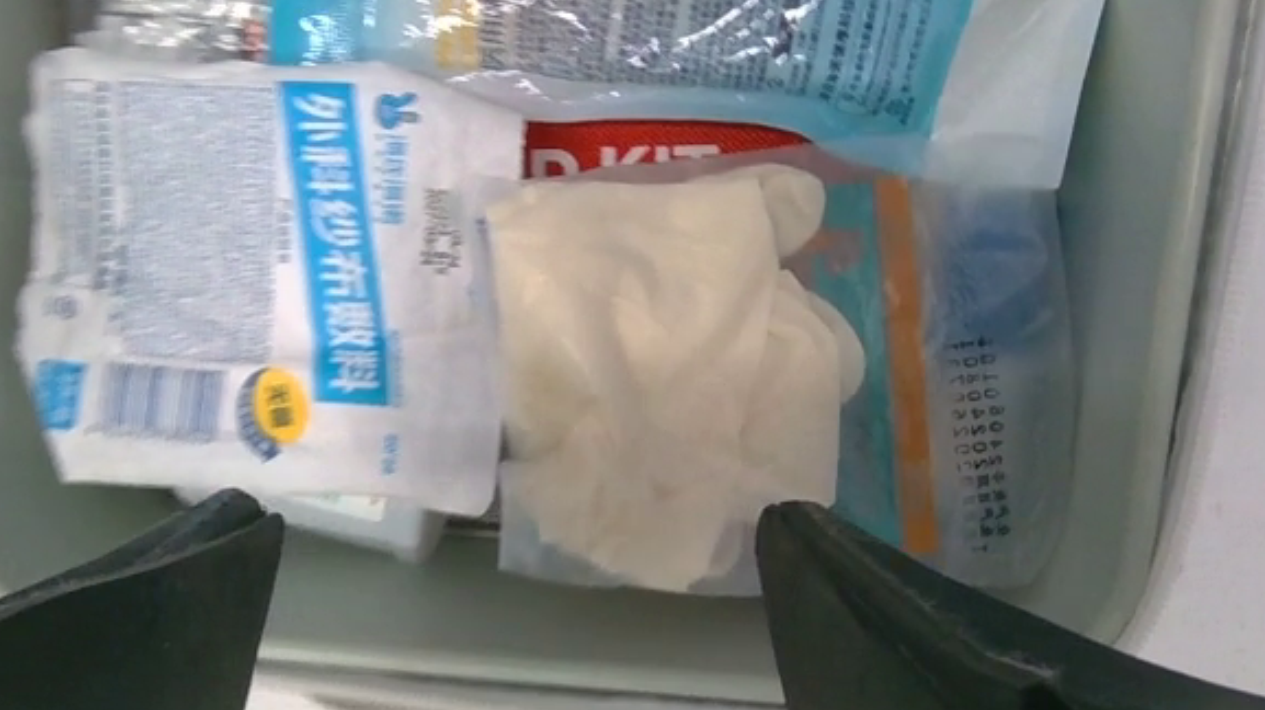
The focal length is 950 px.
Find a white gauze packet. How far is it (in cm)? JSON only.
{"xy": [257, 301], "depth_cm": 21.1}
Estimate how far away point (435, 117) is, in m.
0.202
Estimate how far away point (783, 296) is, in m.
0.201
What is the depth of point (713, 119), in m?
0.203
